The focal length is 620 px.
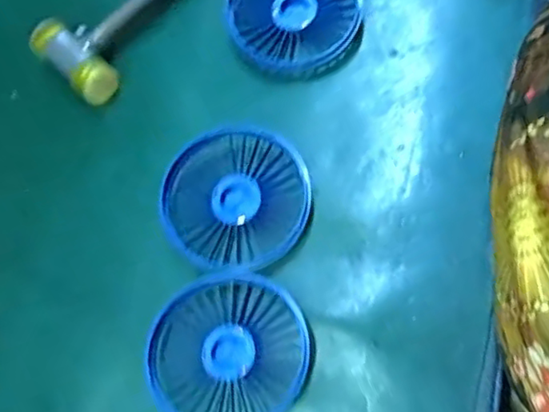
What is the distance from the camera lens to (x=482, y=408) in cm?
31.8

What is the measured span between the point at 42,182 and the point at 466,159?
26.9cm

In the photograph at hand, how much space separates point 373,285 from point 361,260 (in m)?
0.02

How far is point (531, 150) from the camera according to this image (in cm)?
28.5

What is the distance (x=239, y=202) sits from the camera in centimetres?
38.2

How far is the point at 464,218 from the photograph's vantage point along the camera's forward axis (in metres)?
0.36

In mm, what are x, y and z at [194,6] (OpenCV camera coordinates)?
(-50, -136, 449)

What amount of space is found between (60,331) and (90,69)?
16.4 centimetres

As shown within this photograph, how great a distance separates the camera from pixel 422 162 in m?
0.38

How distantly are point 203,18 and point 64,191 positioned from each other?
0.15m

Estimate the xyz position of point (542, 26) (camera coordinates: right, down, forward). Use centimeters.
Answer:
(13.7, -9.2, 30.2)

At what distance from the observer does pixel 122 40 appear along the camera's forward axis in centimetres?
44.0

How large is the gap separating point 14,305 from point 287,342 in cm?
17.0

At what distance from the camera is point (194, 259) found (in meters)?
0.37

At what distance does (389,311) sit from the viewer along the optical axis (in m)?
0.35

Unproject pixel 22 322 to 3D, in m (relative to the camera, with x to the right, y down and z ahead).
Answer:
(-0.146, 0.071, 0.396)

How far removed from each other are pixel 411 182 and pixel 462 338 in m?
0.10

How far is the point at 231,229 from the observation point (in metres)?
0.38
